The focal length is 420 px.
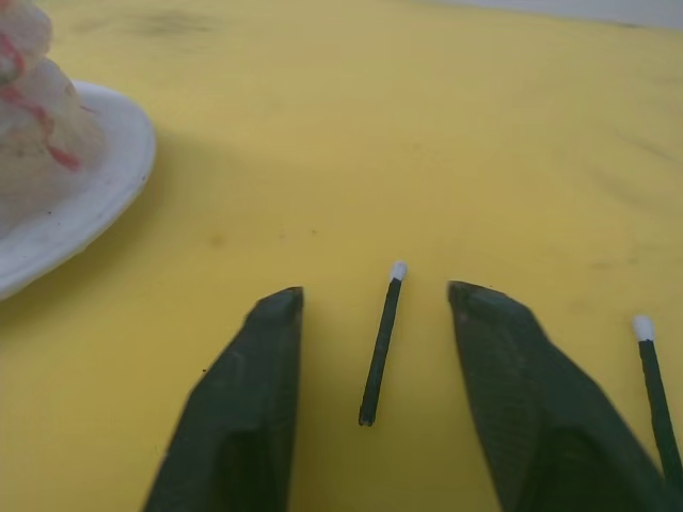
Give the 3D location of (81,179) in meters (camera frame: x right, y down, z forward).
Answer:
(-0.072, -0.021, 0.114)

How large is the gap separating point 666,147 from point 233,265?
18.2cm

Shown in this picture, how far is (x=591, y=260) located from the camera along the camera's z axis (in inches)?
4.92

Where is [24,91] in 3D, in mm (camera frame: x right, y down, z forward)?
(-76, -39, 99)

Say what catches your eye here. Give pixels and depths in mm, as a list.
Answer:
- match (381, 347): 99 mm

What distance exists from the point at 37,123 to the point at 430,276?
10.9cm

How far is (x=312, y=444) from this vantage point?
0.276 feet

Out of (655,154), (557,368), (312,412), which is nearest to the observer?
(557,368)

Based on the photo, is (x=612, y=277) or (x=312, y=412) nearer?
(x=312, y=412)

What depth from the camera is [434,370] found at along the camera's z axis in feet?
0.32

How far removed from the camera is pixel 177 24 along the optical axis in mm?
253

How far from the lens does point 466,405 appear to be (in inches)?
3.58

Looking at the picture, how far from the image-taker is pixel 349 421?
88 millimetres

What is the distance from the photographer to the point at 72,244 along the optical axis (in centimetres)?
10.5

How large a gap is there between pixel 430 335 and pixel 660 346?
0.193ft

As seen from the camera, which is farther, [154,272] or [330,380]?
[154,272]

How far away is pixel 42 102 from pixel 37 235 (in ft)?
0.11

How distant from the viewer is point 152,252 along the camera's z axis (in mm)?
123
